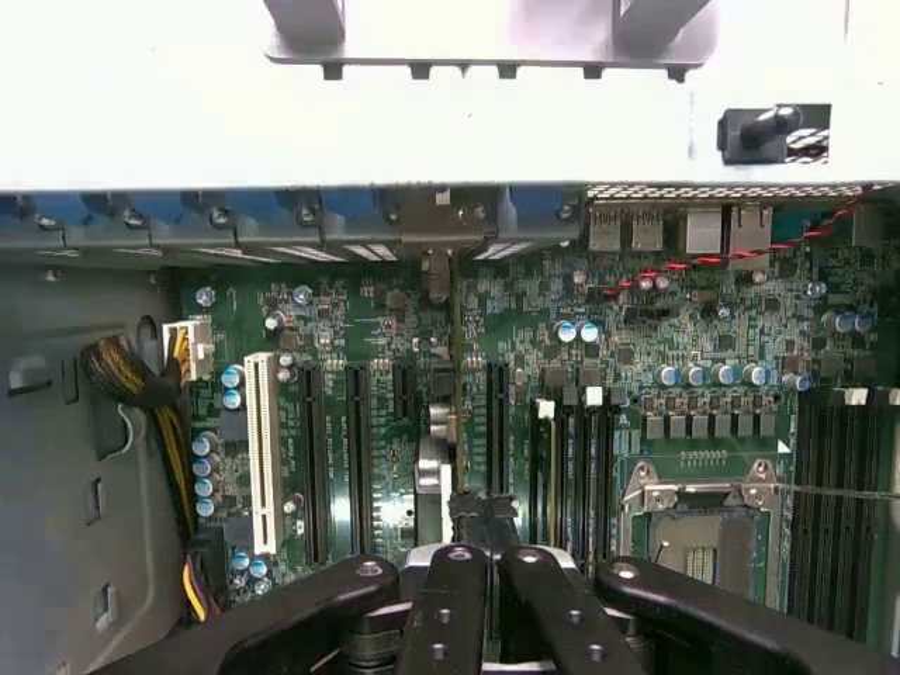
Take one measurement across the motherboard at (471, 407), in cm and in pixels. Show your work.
Actual span ≈ 27.7 cm
Edge pixels: (191, 402), (804, 413)
Apparent span = √((804 − 191)² + (413 − 402)²) = 613 px
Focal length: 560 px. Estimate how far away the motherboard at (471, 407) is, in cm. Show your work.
Depth = focal length × actual span ÷ apparent span = 560 × 27.7 ÷ 613 = 25.3 cm
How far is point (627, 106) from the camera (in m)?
0.091
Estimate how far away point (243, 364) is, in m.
0.241
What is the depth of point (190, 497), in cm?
24.1
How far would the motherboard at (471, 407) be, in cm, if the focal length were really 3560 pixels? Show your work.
Depth = focal length × actual span ÷ apparent span = 3560 × 27.7 ÷ 613 = 160.9 cm
